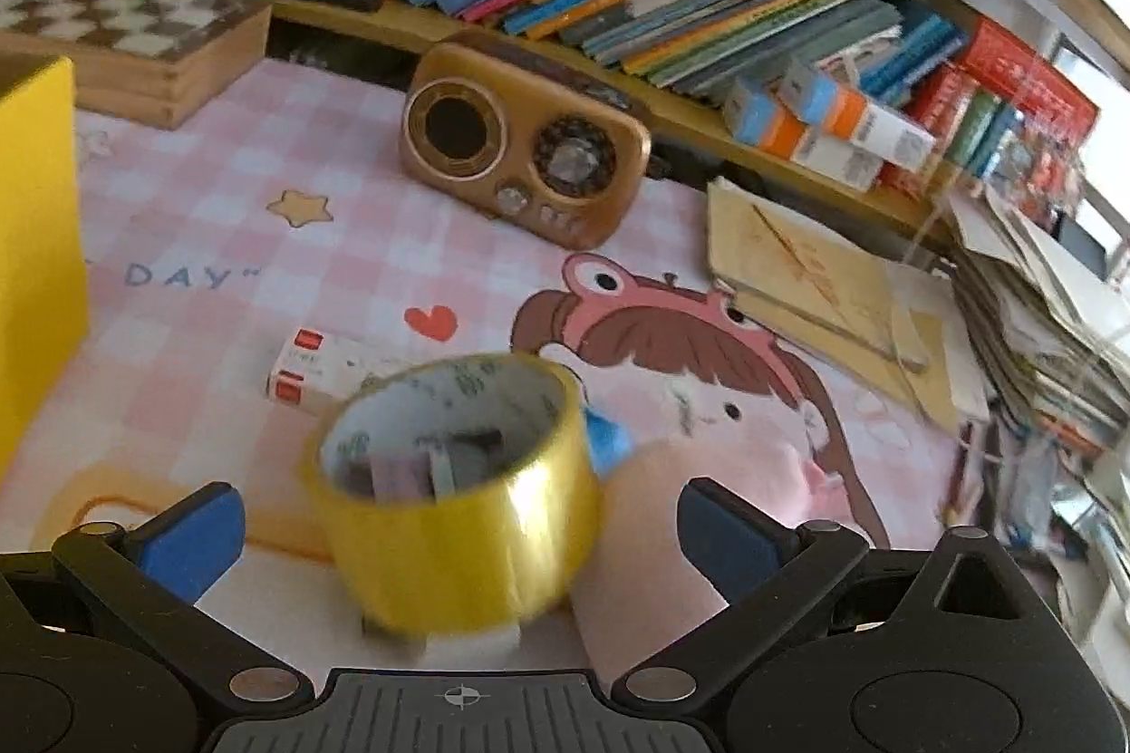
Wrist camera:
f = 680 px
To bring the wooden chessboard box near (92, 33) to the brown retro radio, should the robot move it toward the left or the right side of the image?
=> right
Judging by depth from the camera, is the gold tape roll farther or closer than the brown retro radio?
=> closer
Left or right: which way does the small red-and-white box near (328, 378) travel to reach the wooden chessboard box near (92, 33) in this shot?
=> left
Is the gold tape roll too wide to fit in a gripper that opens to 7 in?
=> Nope.
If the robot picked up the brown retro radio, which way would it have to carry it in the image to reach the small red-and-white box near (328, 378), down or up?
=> down
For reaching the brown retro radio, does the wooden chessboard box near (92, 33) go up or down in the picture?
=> down
